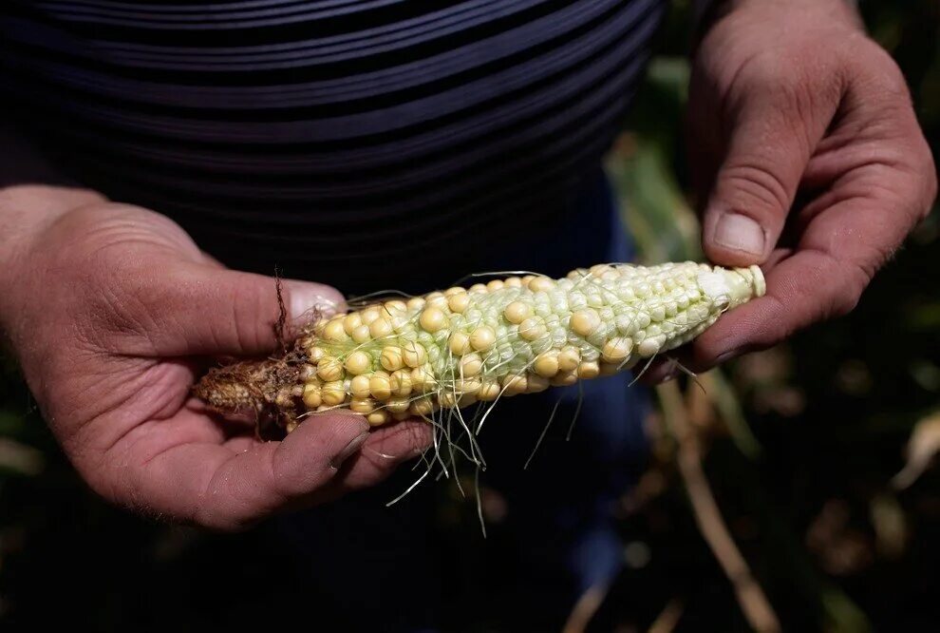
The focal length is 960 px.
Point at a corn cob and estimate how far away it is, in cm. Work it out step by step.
Pixel: (485, 342)
Endpoints: (200, 395), (762, 285)
Apparent span = sqrt((762 - 200)^2 + (395 - 285)^2) = 573 px
Real span: about 17.5 cm
Distance = focal length * real span / apparent span = 960 * 17.5 / 573 = 29.3 cm
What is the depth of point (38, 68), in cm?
28.1
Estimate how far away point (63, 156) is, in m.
0.31
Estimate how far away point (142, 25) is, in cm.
26.6
